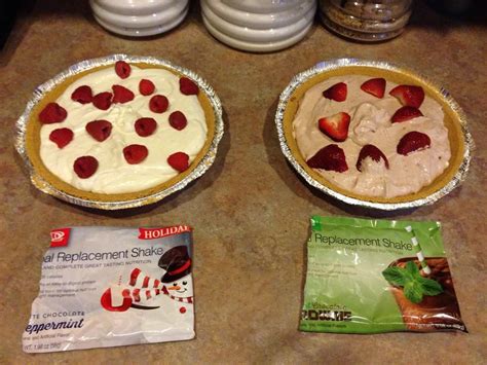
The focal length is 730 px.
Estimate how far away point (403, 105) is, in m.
0.809
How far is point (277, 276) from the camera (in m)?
0.721
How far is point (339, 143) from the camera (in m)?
0.775
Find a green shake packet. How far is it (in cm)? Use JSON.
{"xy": [377, 278], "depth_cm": 70.6}
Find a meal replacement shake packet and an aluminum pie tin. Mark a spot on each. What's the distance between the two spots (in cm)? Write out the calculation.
Meal replacement shake packet: pixel (113, 289), depth ~ 69.3 cm
Aluminum pie tin: pixel (136, 201), depth ~ 72.8 cm
Offset across the image ~ 8.5 cm
Depth offset = 72.8 - 69.3 = 3.5 cm
Distance = sqrt(offset across the image**2 + depth offset**2) = sqrt(8.5**2 + 3.5**2) = 9.2 cm
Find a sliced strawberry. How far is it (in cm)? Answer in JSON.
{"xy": [329, 159], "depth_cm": 75.5}
